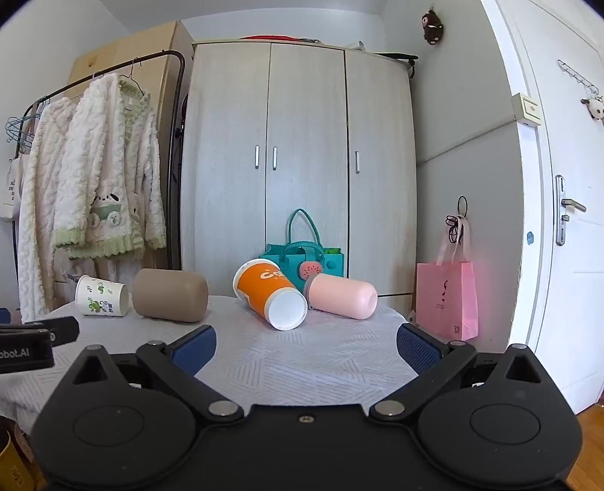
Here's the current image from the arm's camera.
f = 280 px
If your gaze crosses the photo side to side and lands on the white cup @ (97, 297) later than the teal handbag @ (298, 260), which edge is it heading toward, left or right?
left
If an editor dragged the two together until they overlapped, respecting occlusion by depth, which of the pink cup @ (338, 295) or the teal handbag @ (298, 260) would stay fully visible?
the pink cup
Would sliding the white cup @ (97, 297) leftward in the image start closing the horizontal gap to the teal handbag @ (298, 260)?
no
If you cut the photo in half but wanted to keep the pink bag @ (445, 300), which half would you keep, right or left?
right
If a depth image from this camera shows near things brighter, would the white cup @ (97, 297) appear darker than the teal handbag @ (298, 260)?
no
